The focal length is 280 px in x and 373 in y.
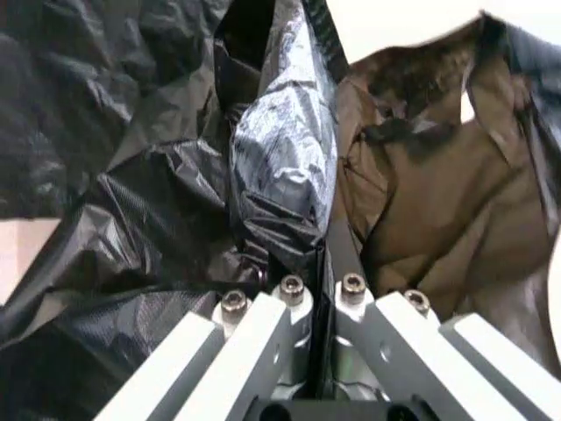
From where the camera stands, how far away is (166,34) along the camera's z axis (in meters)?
0.304

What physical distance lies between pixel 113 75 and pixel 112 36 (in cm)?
2.8

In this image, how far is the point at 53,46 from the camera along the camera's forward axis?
0.253 meters

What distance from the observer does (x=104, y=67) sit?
0.917 ft

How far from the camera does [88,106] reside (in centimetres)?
27.8

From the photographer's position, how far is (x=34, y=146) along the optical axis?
26.3cm

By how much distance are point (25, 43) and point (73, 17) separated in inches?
1.61

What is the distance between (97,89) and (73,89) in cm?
2.0

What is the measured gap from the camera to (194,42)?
32.1cm

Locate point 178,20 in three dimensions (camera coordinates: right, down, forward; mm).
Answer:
(-109, -156, 308)

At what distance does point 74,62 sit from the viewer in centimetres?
26.5

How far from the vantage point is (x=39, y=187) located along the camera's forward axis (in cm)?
27.2

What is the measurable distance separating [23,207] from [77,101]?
91 millimetres

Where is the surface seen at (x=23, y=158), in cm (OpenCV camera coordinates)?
(-23.7, -3.7, 26.1)
